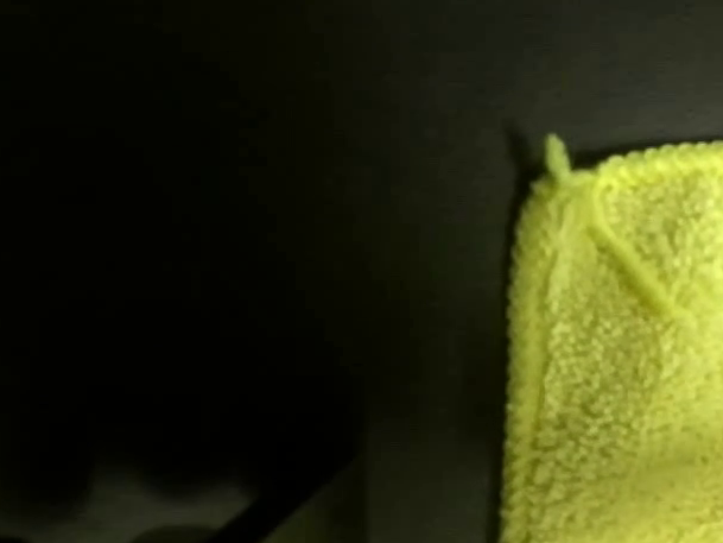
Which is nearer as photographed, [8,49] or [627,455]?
[8,49]

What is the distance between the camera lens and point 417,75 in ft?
0.439

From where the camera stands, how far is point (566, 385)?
0.145 m

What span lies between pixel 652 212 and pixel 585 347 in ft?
0.082

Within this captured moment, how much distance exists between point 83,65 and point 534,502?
101 mm

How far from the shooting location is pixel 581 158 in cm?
14.1

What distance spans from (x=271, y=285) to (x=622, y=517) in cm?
7.6

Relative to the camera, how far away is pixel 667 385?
0.488 feet

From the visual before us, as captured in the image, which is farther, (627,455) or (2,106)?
(627,455)

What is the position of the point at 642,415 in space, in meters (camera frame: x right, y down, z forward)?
(0.049, 0.025, 0.149)

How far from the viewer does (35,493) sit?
0.448 feet

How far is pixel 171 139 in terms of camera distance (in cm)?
13.0

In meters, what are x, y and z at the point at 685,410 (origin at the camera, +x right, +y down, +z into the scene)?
(0.057, 0.025, 0.151)

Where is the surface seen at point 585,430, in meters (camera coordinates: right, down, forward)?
(0.039, 0.027, 0.148)

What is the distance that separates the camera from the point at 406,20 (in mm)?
132

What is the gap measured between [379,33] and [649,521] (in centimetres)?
9.7

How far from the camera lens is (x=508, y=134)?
5.43 inches

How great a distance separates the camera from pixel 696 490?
15.4 cm

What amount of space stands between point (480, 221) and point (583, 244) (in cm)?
1.8
